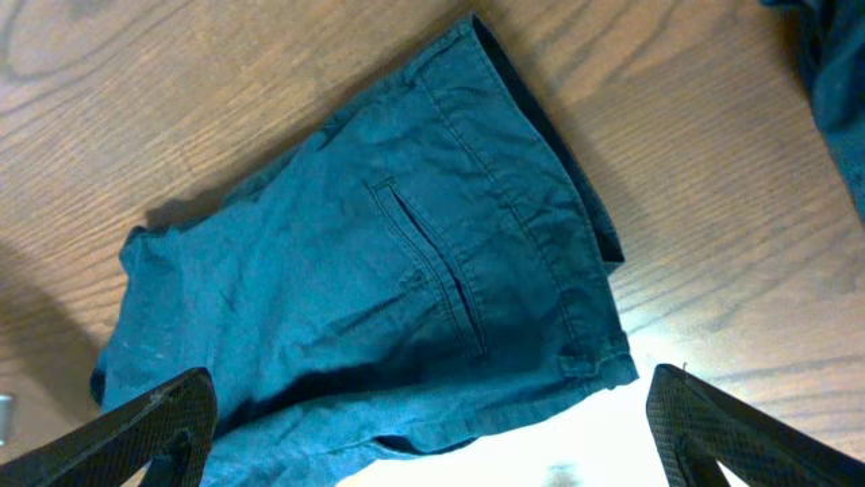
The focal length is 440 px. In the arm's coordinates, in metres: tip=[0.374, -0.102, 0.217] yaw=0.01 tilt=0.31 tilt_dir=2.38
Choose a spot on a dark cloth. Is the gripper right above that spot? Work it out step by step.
Dark cloth: pixel (830, 54)
Where the gripper would land: (501, 227)
Error right in the image ≈ 0.149 m
Error up in the image ≈ 0.095 m
Image right, in the arm's axes = (cos(yaw), sin(yaw)) = (cos(0.01), sin(0.01)) = (1.000, 0.010)
Image up, in the arm's axes = (-sin(yaw), cos(yaw)) = (-0.010, 1.000)
Move = error right × image right + error up × image up = 0.149 × (1.000, 0.010) + 0.095 × (-0.010, 1.000) = (0.148, 0.096) m
Goal = tip + move = (0.374, -0.102) + (0.148, 0.096) = (0.522, -0.006) m
Length of the move = √(0.148² + 0.096²) = 0.176 m
Lined up (within 0.02 m)? 0.176 ≥ 0.02, so no
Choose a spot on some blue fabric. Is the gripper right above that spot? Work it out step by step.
Blue fabric: pixel (383, 296)
Where the gripper would land: (501, 227)
Error right in the image ≈ -0.088 m
Error up in the image ≈ -0.058 m
Image right, in the arm's axes = (cos(yaw), sin(yaw)) = (cos(0.01), sin(0.01)) = (1.000, 0.010)
Image up, in the arm's axes = (-sin(yaw), cos(yaw)) = (-0.010, 1.000)
Move = error right × image right + error up × image up = -0.088 × (1.000, 0.010) + (-0.058) × (-0.010, 1.000) = (-0.087, -0.059) m
Goal = tip + move = (0.374, -0.102) + (-0.087, -0.059) = (0.287, -0.161) m
Length of the move = √((-0.087)² + (-0.059)²) = 0.105 m
Lined up (within 0.02 m)? 0.105 ≥ 0.02, so no
